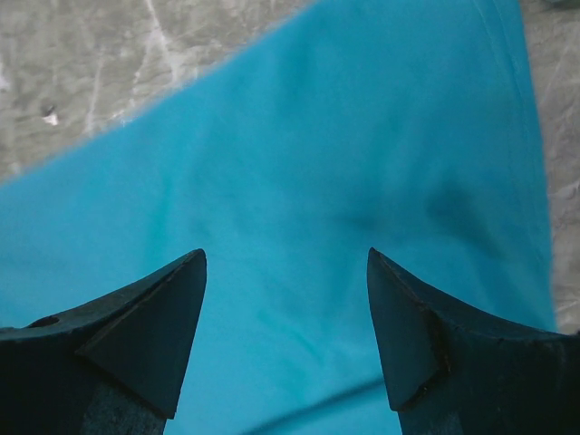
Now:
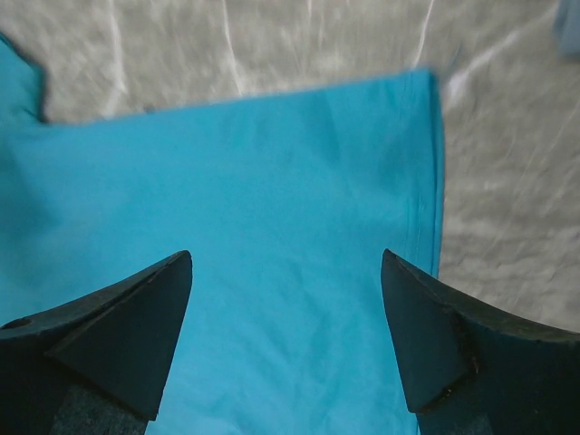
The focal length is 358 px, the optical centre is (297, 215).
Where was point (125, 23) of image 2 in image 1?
out of view
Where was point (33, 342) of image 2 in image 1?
on the gripper
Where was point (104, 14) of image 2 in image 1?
out of view
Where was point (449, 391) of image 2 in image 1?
on the gripper
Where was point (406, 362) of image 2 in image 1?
on the gripper
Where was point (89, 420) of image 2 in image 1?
on the gripper
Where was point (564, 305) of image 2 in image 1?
[570, 264]
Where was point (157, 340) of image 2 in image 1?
on the gripper
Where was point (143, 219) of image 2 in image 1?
[61, 254]
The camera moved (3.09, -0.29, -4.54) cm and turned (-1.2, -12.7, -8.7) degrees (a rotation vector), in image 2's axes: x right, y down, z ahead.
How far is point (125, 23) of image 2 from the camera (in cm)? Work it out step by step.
Match in image 1: out of view, so can't triangulate
Depth by eye: about 28.8 cm
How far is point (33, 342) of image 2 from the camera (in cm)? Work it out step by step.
Match in image 1: it moves with the camera, so can't triangulate
Depth by eye: about 6.1 cm
